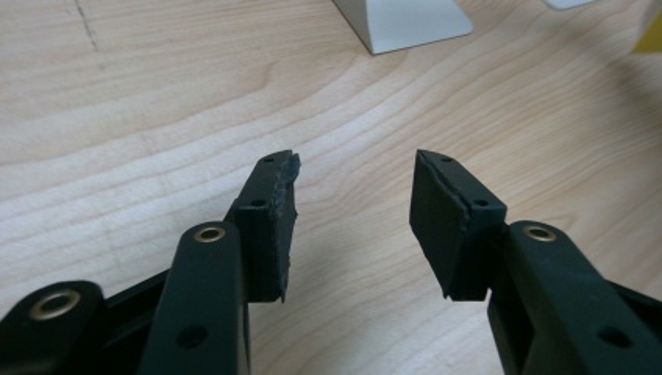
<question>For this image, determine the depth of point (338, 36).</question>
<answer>18.4 centimeters</answer>
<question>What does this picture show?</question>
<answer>It shows an open black gripper over a light wood-grain surface, with parts of a few pale and yellow objects at the top.</answer>
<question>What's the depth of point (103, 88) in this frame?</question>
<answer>13.9 centimeters</answer>
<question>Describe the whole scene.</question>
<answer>A black two-fingered gripper is held open above a pale surface with a wood-grain pattern. Nothing is between its fingers. Parts of some white or light grey objects show along the top edge, with a bit of something yellow in the top right corner.</answer>
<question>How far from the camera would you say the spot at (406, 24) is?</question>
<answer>20.0 centimeters</answer>
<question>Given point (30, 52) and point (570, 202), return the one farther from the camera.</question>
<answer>point (570, 202)</answer>
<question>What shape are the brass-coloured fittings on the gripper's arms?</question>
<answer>Round, like rings</answer>
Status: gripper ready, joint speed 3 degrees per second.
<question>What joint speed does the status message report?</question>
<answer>3 degrees per second</answer>
